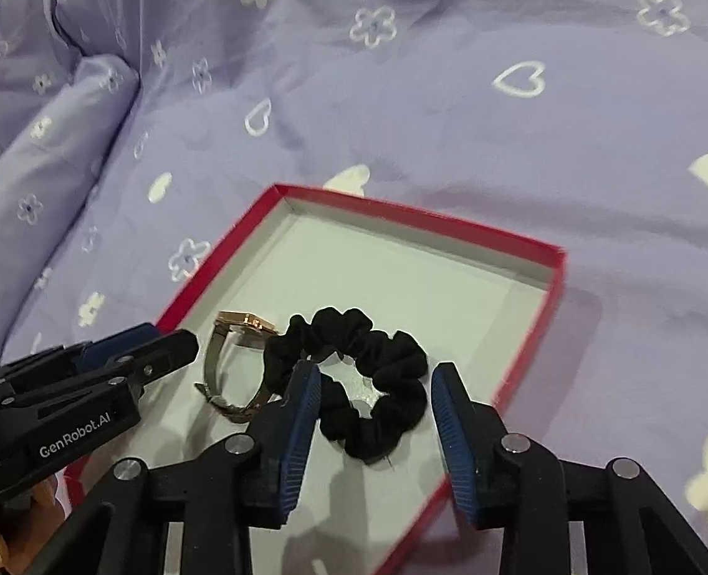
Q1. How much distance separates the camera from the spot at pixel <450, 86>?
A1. ~23.7 cm

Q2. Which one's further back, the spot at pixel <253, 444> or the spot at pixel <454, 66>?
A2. the spot at pixel <454, 66>

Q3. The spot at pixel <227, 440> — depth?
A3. ~8.1 cm

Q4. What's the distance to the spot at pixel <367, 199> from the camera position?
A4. ~21.4 cm

